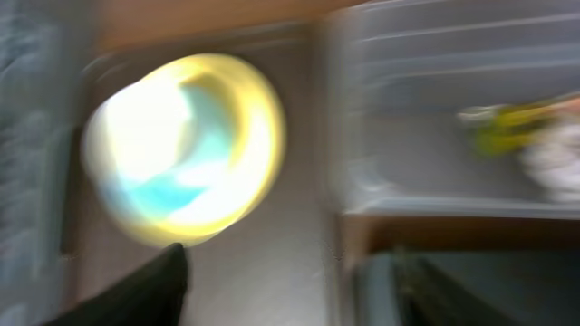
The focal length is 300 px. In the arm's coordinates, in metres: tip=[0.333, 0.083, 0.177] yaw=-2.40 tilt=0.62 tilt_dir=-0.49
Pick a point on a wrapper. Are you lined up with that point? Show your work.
Wrapper: pixel (507, 122)
Where the gripper would land, going straight down: (334, 229)
Error right in the picture: about 0.138 m
Error up in the picture: about 0.086 m
Picture right, in the arm's axes = (cos(yaw), sin(yaw)) = (cos(-2.40), sin(-2.40)) = (-0.737, -0.675)
Picture up, in the arm's axes = (-sin(yaw), cos(yaw)) = (0.675, -0.737)
Move = error right * picture right + error up * picture up = 0.138 * (-0.737, -0.675) + 0.086 * (0.675, -0.737) = (-0.044, -0.157) m
Goal = tip + move = (0.333, 0.083) + (-0.044, -0.157) = (0.289, -0.074) m
Distance to move = sqrt((-0.044)^2 + (-0.157)^2) = 0.163 m
Lined up (within 0.02 m)? 0.163 >= 0.02, so no
